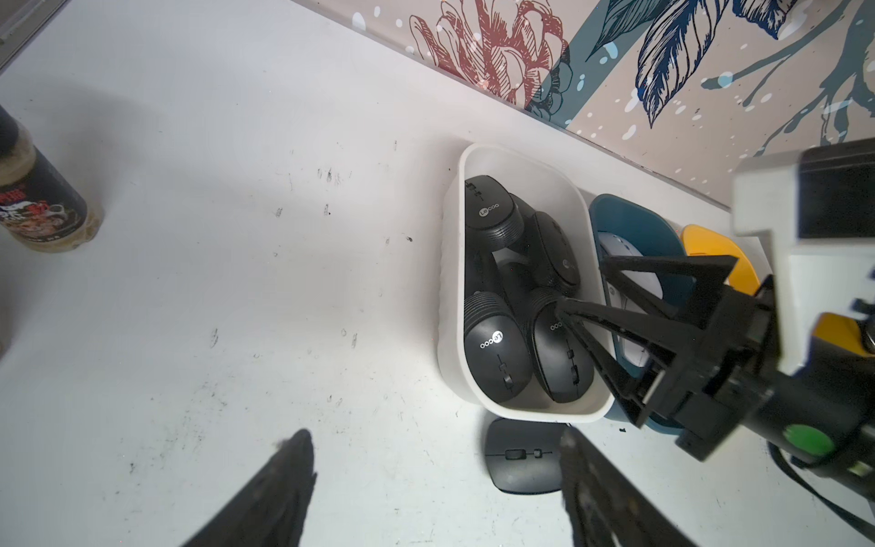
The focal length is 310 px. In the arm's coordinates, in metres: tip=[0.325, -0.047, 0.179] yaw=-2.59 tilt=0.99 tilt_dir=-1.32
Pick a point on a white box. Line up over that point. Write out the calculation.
White box: pixel (450, 294)
Spot straight below the gripper: (345, 433)
Offset right in the image ~ 0.066 m
Offset up in the image ~ 0.098 m
Image right, in the arm's axes = (cos(yaw), sin(yaw)) = (cos(-2.59), sin(-2.59)) = (-0.852, -0.524)
Image up, in the arm's axes = (-sin(yaw), cos(yaw)) = (0.524, -0.852)
Move = offset right * image right + offset up * image up = 0.066 * (-0.852, -0.524) + 0.098 * (0.524, -0.852) = (-0.005, -0.118) m
Goal = tip + move = (0.325, -0.047) + (-0.005, -0.118) = (0.320, -0.165) m
Distance to move = sqrt((-0.005)**2 + (-0.118)**2) = 0.118 m
Lined up before moving (within 0.02 m)? 0.118 >= 0.02, so no
